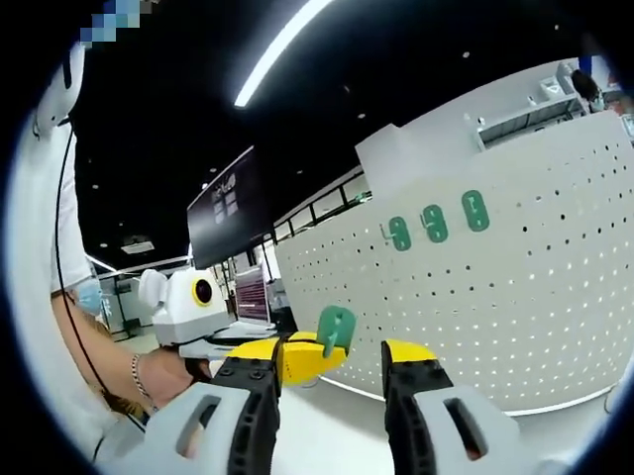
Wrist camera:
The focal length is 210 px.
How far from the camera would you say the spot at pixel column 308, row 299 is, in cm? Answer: The spot at pixel column 308, row 299 sits about 44.4cm away.
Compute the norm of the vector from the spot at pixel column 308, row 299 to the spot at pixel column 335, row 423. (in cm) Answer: Somewhere around 27.6cm.
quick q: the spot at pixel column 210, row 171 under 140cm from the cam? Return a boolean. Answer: false
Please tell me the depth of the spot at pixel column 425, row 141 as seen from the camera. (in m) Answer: 2.346m, roughly.
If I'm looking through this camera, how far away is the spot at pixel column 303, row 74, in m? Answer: I'd estimate 1.687m.
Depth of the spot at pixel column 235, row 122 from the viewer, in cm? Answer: Somewhere near 205.0cm.
